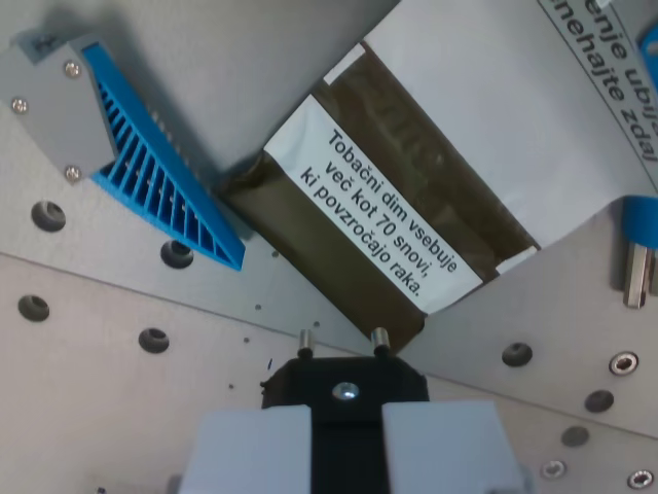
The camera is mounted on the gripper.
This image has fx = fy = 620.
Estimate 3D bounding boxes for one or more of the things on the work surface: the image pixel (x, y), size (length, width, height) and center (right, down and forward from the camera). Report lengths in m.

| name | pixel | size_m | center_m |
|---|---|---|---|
| brown tobacco pouch | [359, 188] | [0.135, 0.102, 0.015] | [0.026, -0.017, 0.329] |

